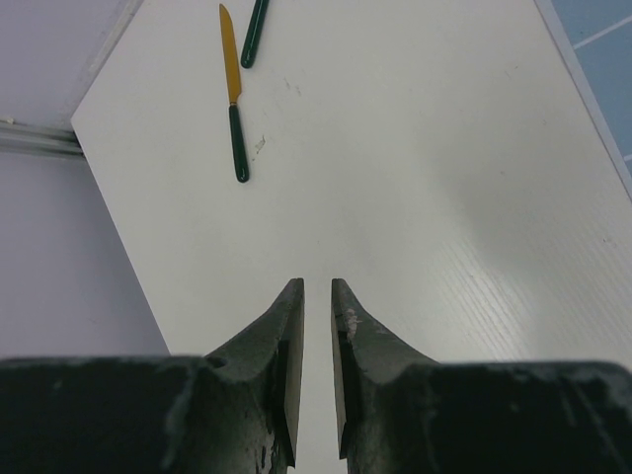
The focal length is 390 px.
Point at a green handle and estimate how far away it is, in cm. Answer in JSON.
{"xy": [240, 158], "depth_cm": 40.5}
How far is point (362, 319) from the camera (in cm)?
10.1
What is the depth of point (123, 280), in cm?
55.7
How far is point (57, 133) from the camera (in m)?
0.58
